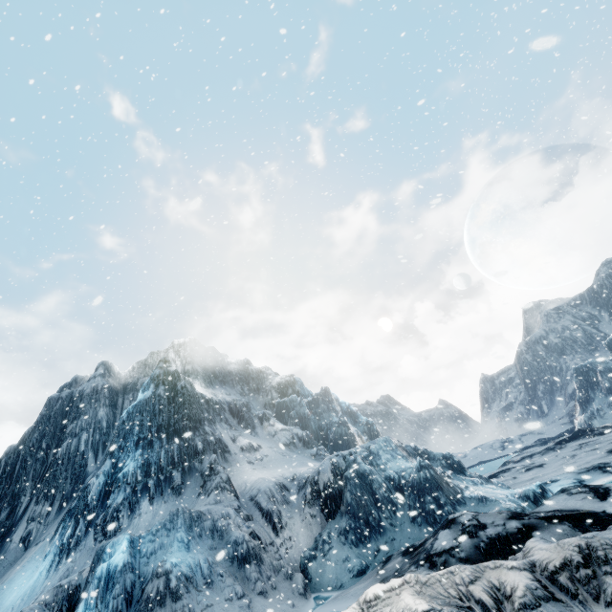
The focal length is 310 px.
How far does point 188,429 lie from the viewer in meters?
26.0

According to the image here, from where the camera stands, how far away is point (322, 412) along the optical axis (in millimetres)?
36844

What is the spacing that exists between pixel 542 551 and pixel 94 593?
15.0 metres

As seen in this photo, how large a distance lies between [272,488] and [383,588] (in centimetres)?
1490

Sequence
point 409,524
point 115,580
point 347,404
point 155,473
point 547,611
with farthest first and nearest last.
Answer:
point 347,404, point 155,473, point 409,524, point 115,580, point 547,611

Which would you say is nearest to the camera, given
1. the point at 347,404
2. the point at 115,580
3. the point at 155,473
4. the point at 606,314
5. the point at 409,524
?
the point at 115,580

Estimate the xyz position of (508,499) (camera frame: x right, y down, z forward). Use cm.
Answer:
(923, 884, 1397)

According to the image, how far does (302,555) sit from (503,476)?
60.8ft

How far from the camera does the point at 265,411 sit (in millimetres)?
35469

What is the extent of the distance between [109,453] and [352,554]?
2038 centimetres

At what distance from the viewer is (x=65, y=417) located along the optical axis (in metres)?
32.9

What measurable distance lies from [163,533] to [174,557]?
1.68m

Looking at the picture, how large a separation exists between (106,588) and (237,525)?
5351mm

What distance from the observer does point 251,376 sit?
4522 centimetres

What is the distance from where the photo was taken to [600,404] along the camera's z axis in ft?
120

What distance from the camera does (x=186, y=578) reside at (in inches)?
451

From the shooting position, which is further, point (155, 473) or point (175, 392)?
point (175, 392)

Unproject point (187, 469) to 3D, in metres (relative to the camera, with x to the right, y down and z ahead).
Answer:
(-8.88, 12.26, 23.02)

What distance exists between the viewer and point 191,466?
23.3 m

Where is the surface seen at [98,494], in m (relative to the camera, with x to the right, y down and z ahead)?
(-14.52, 13.18, 21.36)

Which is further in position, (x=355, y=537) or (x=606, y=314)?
(x=606, y=314)

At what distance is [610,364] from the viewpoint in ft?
126

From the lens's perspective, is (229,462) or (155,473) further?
(229,462)
